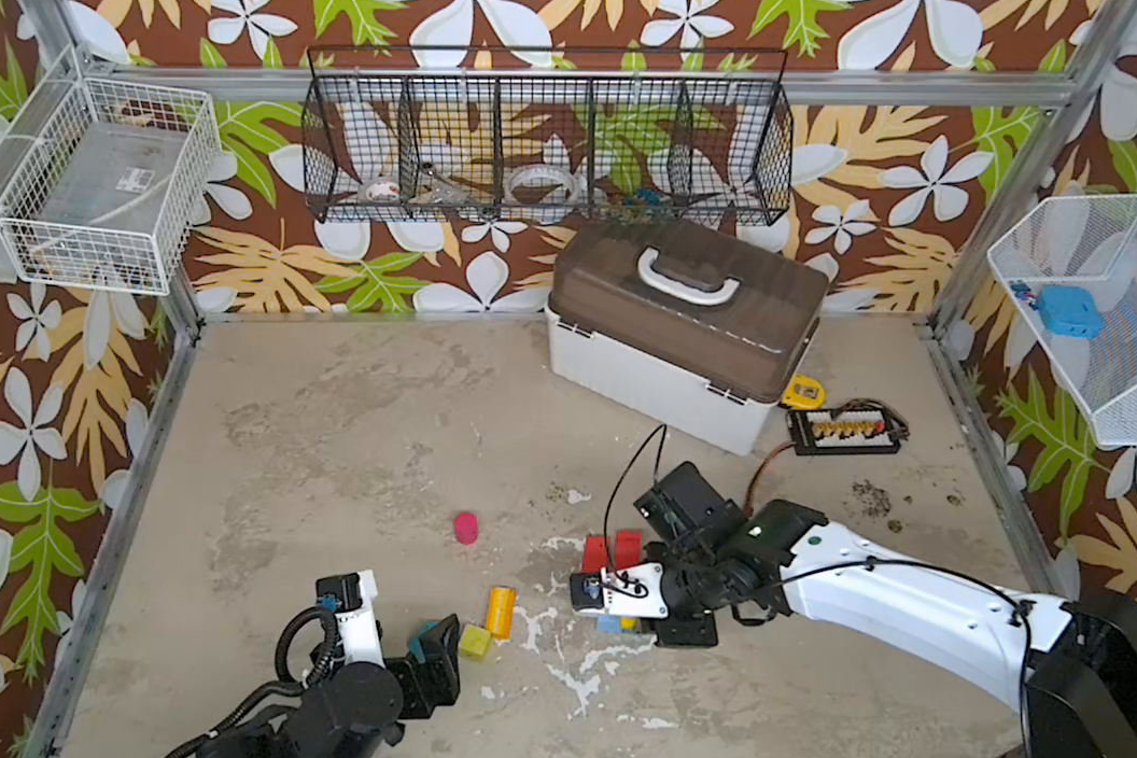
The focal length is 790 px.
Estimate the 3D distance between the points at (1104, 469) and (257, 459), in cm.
104.7
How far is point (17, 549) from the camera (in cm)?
84.9
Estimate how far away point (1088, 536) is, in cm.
94.5
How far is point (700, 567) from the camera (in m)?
0.696
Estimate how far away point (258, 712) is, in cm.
62.5
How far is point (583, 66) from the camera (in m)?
0.950
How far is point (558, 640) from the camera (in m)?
0.906
